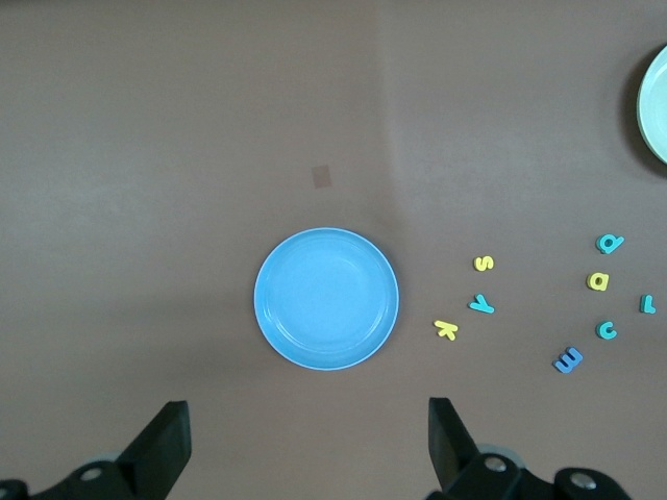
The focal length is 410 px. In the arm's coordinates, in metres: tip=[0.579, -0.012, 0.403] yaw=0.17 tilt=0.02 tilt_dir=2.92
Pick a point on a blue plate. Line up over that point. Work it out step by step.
Blue plate: at (325, 286)
Where the gripper would land: (334, 275)
Offset right in the image ≈ -0.013 m
Offset up in the image ≈ -0.015 m
Image right, in the arm's axes = (cos(yaw), sin(yaw)) = (cos(0.17), sin(0.17)) = (0.986, 0.169)
Image up, in the arm's axes = (-sin(yaw), cos(yaw)) = (-0.169, 0.986)
Move = offset right × image right + offset up × image up = -0.013 × (0.986, 0.169) + (-0.015) × (-0.169, 0.986) = (-0.010, -0.017) m
Goal = tip + move = (0.579, -0.012) + (-0.010, -0.017) = (0.569, -0.029) m
Length of the move = √((-0.010)² + (-0.017)²) = 0.01972 m
Lined up to begin with (within 0.02 m)? 0.01972 < 0.02, so yes
